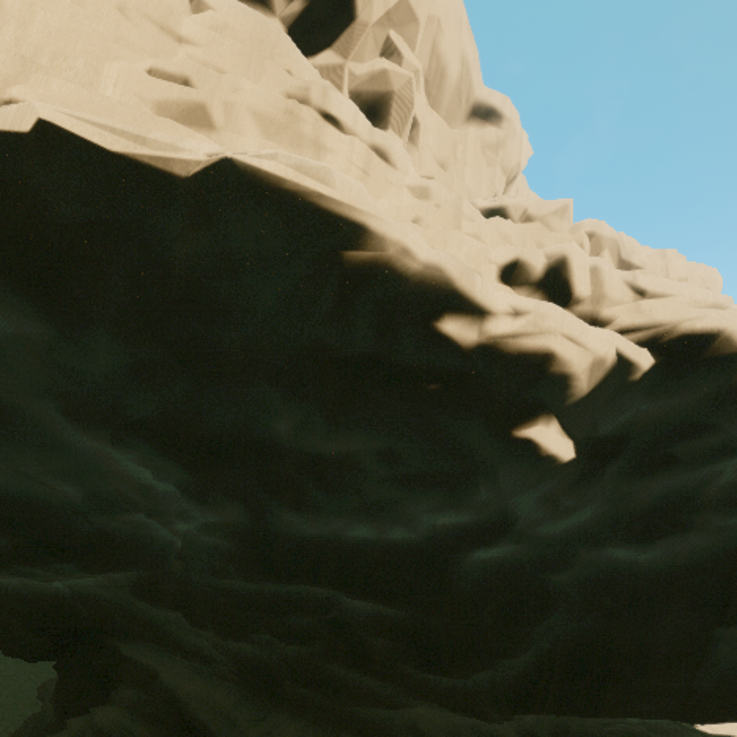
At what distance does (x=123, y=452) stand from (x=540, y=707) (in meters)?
11.0

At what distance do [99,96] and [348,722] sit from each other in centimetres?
1399

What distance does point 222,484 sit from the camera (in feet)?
24.8

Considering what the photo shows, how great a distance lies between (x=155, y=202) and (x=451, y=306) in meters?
3.53

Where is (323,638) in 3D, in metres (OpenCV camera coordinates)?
(-0.97, 5.76, 10.13)

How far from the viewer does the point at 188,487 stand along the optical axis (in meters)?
7.58

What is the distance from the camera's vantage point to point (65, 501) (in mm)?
9163

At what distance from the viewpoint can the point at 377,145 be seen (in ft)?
35.7

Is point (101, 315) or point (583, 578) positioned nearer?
point (101, 315)

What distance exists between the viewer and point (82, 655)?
12682 mm

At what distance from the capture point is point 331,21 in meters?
18.4

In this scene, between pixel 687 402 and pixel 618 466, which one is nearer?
pixel 687 402

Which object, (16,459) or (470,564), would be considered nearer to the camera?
(16,459)

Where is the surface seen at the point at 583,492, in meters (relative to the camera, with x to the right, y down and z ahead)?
(3.39, 2.02, 8.31)

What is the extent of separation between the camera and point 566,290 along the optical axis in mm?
8879

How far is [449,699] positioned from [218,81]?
41.4 ft

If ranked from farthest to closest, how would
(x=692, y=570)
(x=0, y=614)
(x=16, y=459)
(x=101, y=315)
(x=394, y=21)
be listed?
(x=394, y=21) > (x=0, y=614) > (x=692, y=570) > (x=16, y=459) > (x=101, y=315)

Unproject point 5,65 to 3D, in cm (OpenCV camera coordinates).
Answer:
(-463, -382, 638)

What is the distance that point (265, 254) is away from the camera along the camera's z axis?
19.0 feet

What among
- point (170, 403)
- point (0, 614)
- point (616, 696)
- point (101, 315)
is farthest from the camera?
point (0, 614)

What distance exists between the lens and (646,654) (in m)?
11.7

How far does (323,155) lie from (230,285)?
5.11 metres

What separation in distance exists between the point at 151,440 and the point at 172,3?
349 inches
